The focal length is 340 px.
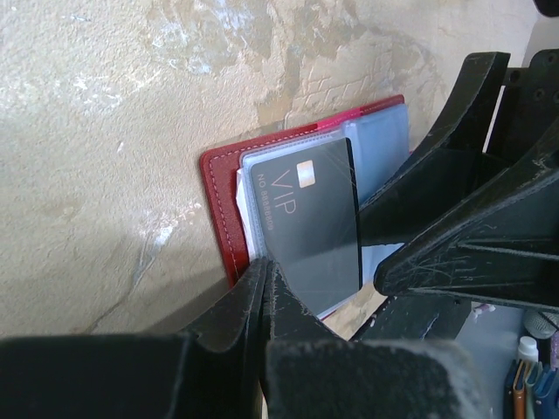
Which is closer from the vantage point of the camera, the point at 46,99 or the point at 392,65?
the point at 46,99

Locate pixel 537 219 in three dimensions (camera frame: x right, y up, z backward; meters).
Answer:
(0.101, -0.003, -0.135)

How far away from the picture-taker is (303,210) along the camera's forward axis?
0.155 metres

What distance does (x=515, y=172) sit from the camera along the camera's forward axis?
12.7 cm

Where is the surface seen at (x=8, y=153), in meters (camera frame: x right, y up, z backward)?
(-0.072, 0.015, -0.087)

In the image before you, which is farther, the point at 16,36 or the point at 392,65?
the point at 392,65

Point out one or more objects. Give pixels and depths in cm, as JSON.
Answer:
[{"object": "blue pockets", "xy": [380, 144], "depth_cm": 19.6}, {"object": "black card", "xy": [310, 218], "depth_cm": 15.8}]

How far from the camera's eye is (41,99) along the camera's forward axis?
91 mm

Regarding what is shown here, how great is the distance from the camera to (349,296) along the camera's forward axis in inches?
7.37

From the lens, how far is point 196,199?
128 mm

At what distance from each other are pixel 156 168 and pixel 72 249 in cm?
3.6

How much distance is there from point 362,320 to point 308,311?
152 mm

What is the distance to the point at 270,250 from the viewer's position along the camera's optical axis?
14.9 cm

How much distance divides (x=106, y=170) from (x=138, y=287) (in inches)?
1.60

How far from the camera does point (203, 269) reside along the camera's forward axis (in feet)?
0.441

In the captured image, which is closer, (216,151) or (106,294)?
(106,294)

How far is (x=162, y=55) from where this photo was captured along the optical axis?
113 mm

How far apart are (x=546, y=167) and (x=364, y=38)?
0.392 feet
